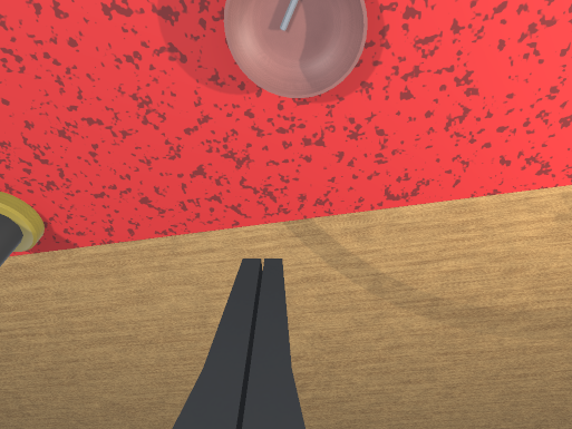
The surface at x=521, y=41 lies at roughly 33.3 centimetres from the camera.
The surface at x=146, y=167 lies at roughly 45.3 centimetres from the camera.
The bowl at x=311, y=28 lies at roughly 33.7 centimetres from the camera.
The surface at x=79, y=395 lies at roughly 227.4 centimetres from the camera.
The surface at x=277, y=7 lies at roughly 32.9 centimetres from the camera.
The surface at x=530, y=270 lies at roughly 140.1 centimetres from the camera.
